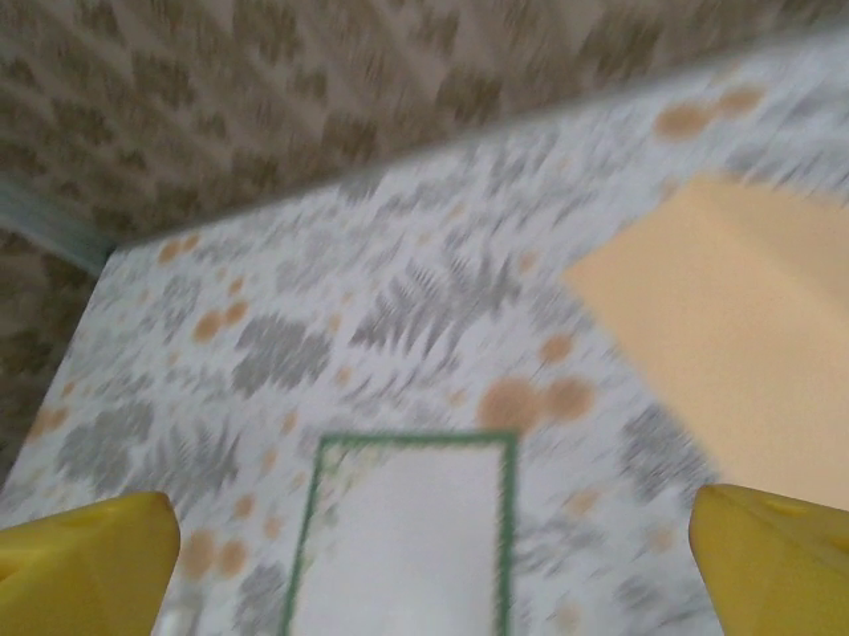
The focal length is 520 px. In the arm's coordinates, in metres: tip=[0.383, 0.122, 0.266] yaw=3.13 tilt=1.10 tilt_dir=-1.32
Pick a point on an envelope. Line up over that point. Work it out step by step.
Envelope: at (728, 330)
Spot straight below the gripper: (639, 610)
Gap right in the image ≈ 0.089 m
Gap up in the image ≈ 0.147 m
Image right, in the arm's axes = (cos(yaw), sin(yaw)) = (cos(3.13), sin(3.13)) = (-1.000, 0.012)
Image up, in the arm's axes = (-sin(yaw), cos(yaw)) = (-0.012, -1.000)
Move = gap right · image right + gap up · image up = 0.089 · (-1.000, 0.012) + 0.147 · (-0.012, -1.000) = (-0.091, -0.146) m
New position = tip + move = (0.383, 0.122) + (-0.091, -0.146) = (0.292, -0.024) m
Distance to move = √((-0.091)² + (-0.146)²) = 0.172 m
Lined up before the move (within 0.02 m)? 0.172 ≥ 0.02, so no
